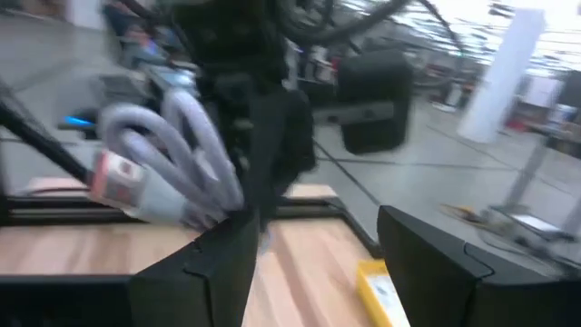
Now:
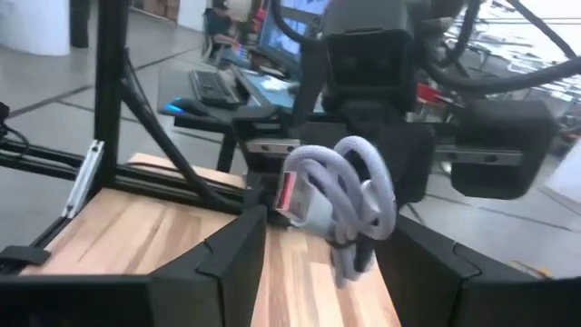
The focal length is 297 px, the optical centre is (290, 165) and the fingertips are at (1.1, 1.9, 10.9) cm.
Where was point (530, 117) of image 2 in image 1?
[388, 66]
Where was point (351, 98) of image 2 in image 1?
[221, 74]
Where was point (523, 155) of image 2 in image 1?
[394, 106]
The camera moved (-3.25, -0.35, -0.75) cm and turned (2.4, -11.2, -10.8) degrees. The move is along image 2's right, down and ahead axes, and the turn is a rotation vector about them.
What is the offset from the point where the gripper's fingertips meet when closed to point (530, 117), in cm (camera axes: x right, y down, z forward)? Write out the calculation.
Same point in image 1: (388, 66)
Lens distortion: small
Corrected for the turn = (388, 66) rotated by (-2.4, 11.2, 10.8) degrees = (474, 98)
Disparity in x = 474 - 530 = -56 px
Pixels from centre = 474 - 290 = 184 px
Depth = (focal length * move right - pixels from centre * move ahead) / disparity = (297 * (-3.25) - 184 * (-0.75)) / (-56) = (-965.25 - (-138)) / (-56) = -827.25 / (-56) = 14.8 cm
Right of the camera = (x - centre x) * depth / focal length = (530 - 290) * 14.8 / 297 = 12.0 cm
Down from the camera = (y - centre y) * depth / focal length = (117 - 165) * 14.8 / 297 = -2.4 cm
Offset = (right, down, depth) - fingertips = (12.0, -2.4, 14.8) - (1.1, 1.9, 10.9) = (10.9, -4.3, 3.9) cm
Is that point where the fingertips would close? no
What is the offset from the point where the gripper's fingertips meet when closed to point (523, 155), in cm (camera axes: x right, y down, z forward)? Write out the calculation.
Same point in image 1: (394, 106)
Lens distortion: small
Corrected for the turn = (394, 106) rotated by (-2.4, 11.2, 10.8) degrees = (473, 142)
Disparity in x = 473 - 523 = -50 px
Pixels from centre = 473 - 290 = 183 px
Depth = (focal length * move right - pixels from centre * move ahead) / disparity = (297 * (-3.25) - 183 * (-0.75)) / (-50) = (-965.25 - (-137.25)) / (-50) = -828 / (-50) = 16.6 cm
Right of the camera ≈ 13.2 cm
Down from the camera ≈ -0.5 cm
Offset = (right, down, depth) - fingertips = (13.2, -0.5, 16.6) - (1.1, 1.9, 10.9) = (12.1, -2.4, 5.7) cm
Is that point where the fingertips would close? no
